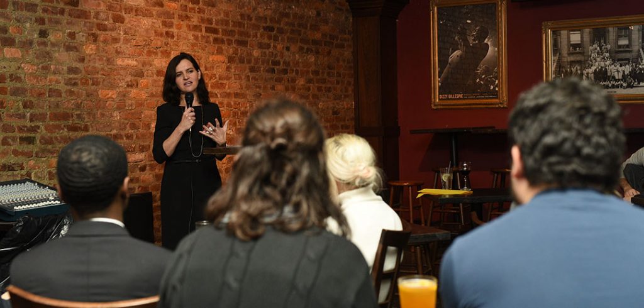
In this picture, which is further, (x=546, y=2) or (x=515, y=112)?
(x=546, y=2)

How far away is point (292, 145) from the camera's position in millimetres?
1414

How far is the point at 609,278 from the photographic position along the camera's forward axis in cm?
127

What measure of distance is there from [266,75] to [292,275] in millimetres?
6074

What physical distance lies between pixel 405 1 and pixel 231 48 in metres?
2.60

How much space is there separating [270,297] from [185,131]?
3.25 meters

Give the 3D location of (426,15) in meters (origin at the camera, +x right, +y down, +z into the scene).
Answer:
(1.18, -1.56, 8.65)

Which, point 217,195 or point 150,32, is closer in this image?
point 217,195

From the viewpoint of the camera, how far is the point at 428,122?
877cm

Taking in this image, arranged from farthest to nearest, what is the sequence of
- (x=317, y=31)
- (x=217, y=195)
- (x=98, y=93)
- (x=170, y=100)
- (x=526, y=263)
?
(x=317, y=31) → (x=98, y=93) → (x=170, y=100) → (x=217, y=195) → (x=526, y=263)

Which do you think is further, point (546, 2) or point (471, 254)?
point (546, 2)

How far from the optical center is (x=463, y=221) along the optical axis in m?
7.52

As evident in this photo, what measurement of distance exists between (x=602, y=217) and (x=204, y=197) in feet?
11.5

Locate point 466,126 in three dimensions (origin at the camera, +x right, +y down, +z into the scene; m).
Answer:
(1.61, -0.30, 8.58)

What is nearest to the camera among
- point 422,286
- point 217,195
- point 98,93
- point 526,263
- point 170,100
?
point 526,263

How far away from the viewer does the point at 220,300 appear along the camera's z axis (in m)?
1.41

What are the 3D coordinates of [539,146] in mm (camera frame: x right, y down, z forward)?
(355, -12, 1259)

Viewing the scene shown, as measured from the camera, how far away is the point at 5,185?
13.0 ft

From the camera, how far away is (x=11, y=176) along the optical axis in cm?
489

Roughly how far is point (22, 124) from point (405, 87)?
488 centimetres

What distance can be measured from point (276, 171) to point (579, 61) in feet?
23.4

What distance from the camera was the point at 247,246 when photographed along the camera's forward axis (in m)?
1.39

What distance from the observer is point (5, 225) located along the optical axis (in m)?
3.55
